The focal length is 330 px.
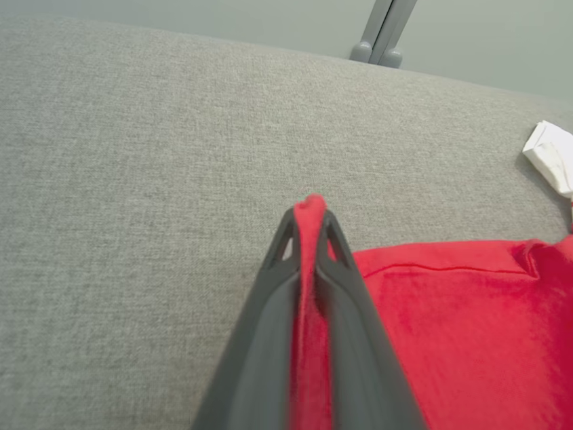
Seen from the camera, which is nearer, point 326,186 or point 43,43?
point 326,186

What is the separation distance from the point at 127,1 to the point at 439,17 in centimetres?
54.6

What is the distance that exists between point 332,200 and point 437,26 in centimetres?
60.8

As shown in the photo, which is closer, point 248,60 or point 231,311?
point 231,311

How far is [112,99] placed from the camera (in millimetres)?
187

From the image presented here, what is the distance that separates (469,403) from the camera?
12.4 cm

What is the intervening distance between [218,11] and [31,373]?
23.36 inches

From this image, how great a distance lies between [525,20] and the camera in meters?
0.59

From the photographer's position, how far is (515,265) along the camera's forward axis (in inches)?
6.28

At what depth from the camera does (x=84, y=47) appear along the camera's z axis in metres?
0.22

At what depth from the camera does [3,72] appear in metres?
0.18

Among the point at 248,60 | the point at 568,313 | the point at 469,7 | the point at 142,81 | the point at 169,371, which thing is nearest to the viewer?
the point at 169,371

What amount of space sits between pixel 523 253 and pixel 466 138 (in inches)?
4.27

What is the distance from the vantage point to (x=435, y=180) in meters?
0.20

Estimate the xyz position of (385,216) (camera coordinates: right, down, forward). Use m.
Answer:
(0.053, 0.001, 0.172)

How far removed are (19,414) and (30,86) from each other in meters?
0.17

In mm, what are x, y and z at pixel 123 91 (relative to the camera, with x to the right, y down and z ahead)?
(-95, -73, 193)

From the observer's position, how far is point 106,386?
0.11 metres

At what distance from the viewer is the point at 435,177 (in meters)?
0.20

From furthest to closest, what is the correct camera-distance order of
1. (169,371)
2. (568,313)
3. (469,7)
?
(469,7), (568,313), (169,371)

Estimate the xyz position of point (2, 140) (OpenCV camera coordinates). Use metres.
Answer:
(-0.135, -0.036, 0.156)

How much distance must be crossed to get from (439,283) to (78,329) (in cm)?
14.5
